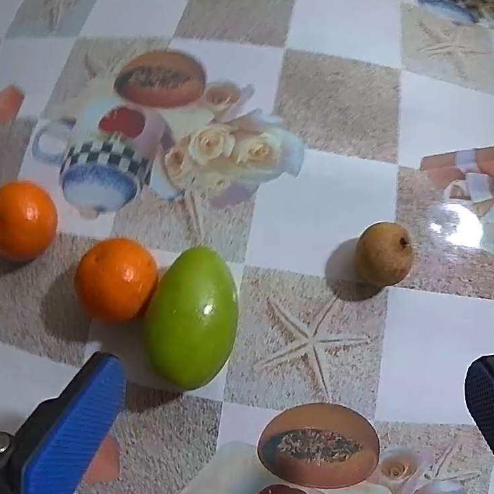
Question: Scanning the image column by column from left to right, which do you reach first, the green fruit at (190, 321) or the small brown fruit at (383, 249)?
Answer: The green fruit.

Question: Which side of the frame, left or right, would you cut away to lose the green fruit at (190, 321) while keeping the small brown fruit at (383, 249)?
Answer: Left.

